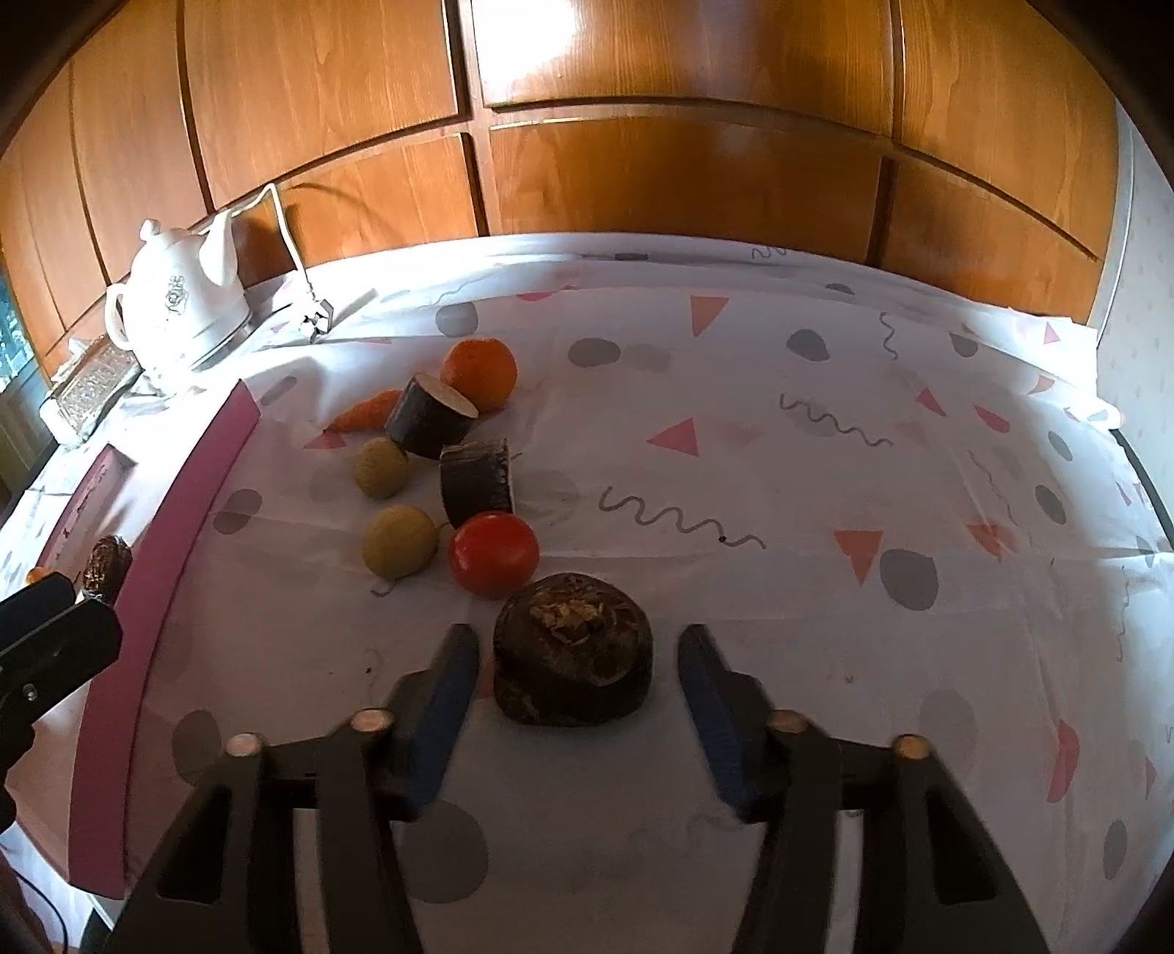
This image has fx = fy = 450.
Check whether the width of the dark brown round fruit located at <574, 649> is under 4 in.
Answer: Yep.
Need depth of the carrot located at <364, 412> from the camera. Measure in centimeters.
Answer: Approx. 21.3 cm.
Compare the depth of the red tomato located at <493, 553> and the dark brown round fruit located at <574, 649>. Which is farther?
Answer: The red tomato.
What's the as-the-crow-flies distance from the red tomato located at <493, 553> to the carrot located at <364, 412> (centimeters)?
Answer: Approx. 12.8 cm.
